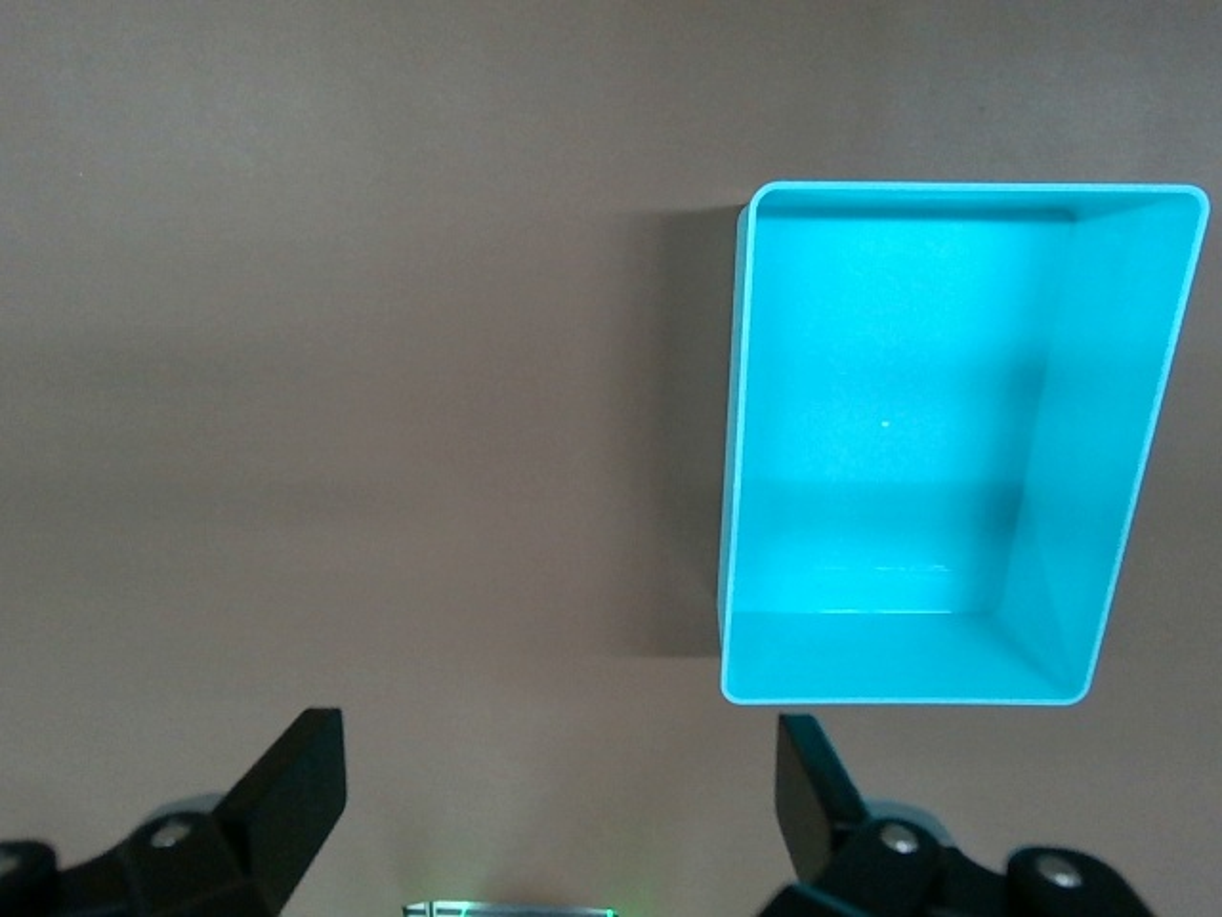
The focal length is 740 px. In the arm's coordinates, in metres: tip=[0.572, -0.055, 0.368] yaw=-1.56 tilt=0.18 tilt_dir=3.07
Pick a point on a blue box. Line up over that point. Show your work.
Blue box: pixel (951, 354)
Spot straight below the gripper: (602, 394)
Offset right in the image ≈ 0.237 m
Offset up in the image ≈ 0.025 m
Image right, in the arm's axes = (cos(yaw), sin(yaw)) = (cos(-1.56), sin(-1.56)) = (0.011, -1.000)
Image up, in the arm's axes = (-sin(yaw), cos(yaw)) = (1.000, 0.011)
Move = offset right × image right + offset up × image up = 0.237 × (0.011, -1.000) + 0.025 × (1.000, 0.011) = (0.028, -0.237) m
Goal = tip + move = (0.572, -0.055) + (0.028, -0.237) = (0.600, -0.292) m
Distance to move = √(0.028² + (-0.237)²) = 0.239 m
Already lined up (within 0.02 m)? 0.239 ≥ 0.02, so no
